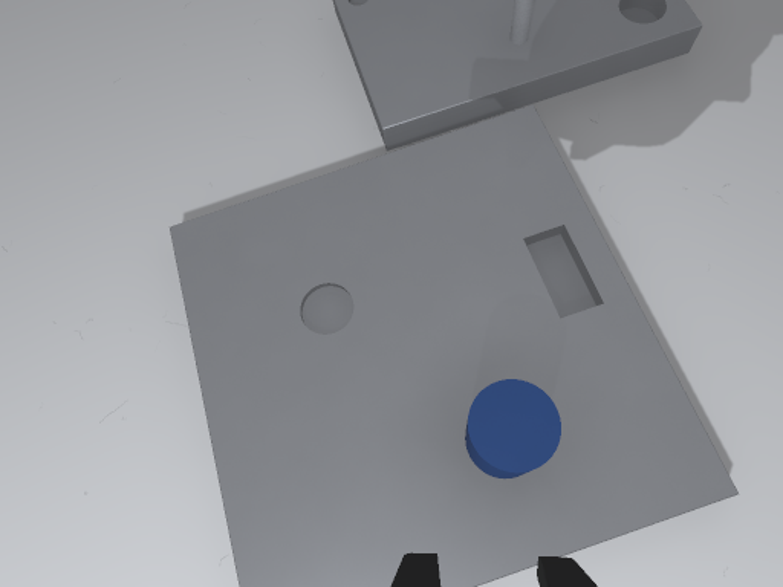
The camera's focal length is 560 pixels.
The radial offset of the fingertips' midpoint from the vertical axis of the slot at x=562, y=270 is 4.8 inches.
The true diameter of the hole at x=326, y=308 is 1.0 inches.
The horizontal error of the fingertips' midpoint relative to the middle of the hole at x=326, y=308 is 4.5 inches.
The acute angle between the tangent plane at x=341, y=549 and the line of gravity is 90°.
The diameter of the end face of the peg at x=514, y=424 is 1.2 inches.
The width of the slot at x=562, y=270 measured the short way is 0.8 inches.
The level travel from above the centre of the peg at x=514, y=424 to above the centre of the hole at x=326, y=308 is 3.9 inches.
